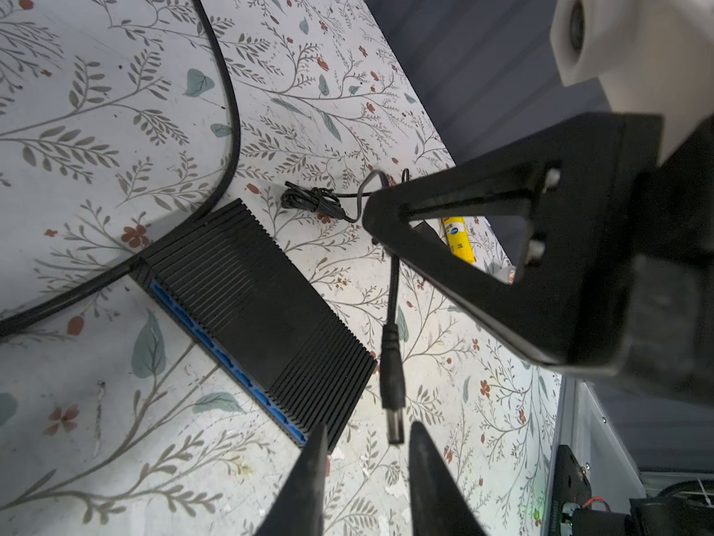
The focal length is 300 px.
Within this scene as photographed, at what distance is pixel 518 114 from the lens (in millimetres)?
471

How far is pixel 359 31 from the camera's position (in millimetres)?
454

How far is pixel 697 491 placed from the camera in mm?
480

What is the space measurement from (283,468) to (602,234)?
0.620 feet

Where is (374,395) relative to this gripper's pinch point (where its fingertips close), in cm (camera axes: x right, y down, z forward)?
(1.1, 4.3, 14.3)

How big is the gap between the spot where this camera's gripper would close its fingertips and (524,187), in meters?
0.095

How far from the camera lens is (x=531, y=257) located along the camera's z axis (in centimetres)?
8.6

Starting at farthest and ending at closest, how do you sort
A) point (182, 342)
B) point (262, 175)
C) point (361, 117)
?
point (361, 117) → point (262, 175) → point (182, 342)

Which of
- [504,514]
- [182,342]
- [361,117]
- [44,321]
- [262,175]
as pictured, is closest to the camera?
[44,321]

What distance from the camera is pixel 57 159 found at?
163 mm

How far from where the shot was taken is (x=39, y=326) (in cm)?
13.8

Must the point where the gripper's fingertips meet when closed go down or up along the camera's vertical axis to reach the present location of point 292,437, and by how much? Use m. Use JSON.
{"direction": "down", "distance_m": 0.044}

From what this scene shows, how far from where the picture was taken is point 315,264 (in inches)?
9.71

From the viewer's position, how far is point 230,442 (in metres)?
0.166

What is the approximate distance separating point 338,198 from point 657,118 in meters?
0.231

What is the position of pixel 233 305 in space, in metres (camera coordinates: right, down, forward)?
(-0.067, 0.019, 0.167)

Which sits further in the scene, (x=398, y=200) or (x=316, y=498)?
(x=398, y=200)

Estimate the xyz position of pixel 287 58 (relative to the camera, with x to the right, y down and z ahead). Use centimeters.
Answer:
(-7.3, -20.6, 31.9)

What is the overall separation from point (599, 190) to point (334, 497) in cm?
20.7

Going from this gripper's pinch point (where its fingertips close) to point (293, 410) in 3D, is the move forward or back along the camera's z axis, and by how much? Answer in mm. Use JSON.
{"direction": "forward", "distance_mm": 74}

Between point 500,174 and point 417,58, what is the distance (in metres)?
0.542

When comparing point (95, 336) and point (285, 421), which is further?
point (285, 421)

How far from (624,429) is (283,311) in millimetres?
709

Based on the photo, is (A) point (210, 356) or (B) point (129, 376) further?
(A) point (210, 356)

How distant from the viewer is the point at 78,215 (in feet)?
0.527

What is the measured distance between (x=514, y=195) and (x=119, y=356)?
0.621 feet

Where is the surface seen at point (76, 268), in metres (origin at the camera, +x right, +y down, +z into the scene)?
(-0.137, 0.000, 0.153)
